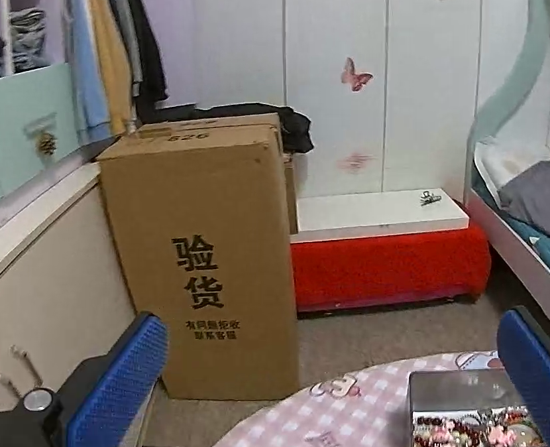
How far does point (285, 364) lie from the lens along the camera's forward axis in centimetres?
119.2

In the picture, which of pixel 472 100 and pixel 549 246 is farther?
pixel 472 100

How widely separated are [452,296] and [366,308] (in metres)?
0.376

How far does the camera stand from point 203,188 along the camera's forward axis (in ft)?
3.072

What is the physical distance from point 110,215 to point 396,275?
3.282 ft

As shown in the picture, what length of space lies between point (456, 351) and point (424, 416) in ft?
3.676

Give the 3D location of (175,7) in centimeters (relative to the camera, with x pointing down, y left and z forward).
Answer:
(-76.9, 38.4, 131.5)

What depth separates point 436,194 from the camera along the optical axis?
62.76 inches

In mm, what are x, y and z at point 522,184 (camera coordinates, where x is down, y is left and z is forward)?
(-134, -897, 1294)

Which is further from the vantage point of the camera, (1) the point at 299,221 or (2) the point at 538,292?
(1) the point at 299,221

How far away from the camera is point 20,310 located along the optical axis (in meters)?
0.638

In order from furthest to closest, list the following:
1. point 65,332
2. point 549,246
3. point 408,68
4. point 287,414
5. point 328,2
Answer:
point 408,68 → point 328,2 → point 549,246 → point 65,332 → point 287,414

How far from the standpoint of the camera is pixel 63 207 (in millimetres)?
822

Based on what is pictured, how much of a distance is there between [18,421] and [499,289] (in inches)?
72.72

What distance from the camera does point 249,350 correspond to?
1.160 meters

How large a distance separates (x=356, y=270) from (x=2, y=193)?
1.144m

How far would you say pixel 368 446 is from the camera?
339 mm

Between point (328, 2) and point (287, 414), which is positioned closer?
point (287, 414)

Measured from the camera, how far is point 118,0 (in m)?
1.087

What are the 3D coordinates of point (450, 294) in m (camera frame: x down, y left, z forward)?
(0.291, -0.687, 1.500)

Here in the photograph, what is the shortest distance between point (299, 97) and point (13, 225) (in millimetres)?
1142

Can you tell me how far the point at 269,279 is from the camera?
1.055 metres

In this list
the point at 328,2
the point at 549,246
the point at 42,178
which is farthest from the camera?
the point at 328,2
